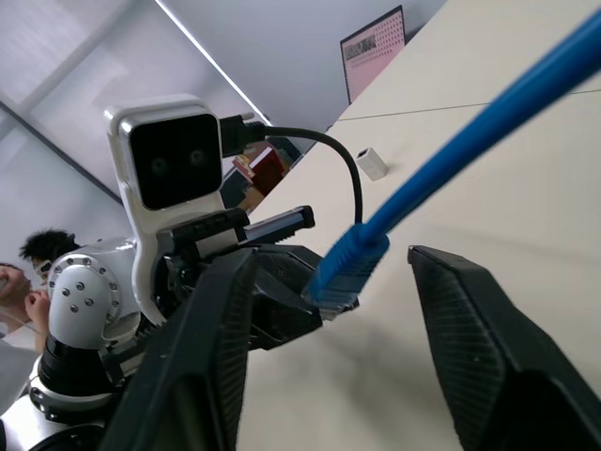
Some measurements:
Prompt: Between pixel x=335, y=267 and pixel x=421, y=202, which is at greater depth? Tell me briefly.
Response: Pixel x=335, y=267 is the farther one.

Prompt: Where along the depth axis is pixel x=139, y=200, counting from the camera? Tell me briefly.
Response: Approximately 0.169m.

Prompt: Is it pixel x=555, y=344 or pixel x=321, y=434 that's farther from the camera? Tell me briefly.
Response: That's pixel x=321, y=434.

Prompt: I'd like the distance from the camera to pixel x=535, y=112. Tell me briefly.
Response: 0.058m or so.

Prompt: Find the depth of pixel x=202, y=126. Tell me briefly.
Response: Looks like 0.165m.

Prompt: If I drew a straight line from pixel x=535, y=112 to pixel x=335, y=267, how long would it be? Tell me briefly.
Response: Best guess: 0.059m.

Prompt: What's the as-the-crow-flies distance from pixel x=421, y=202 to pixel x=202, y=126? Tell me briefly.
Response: It's about 0.120m.

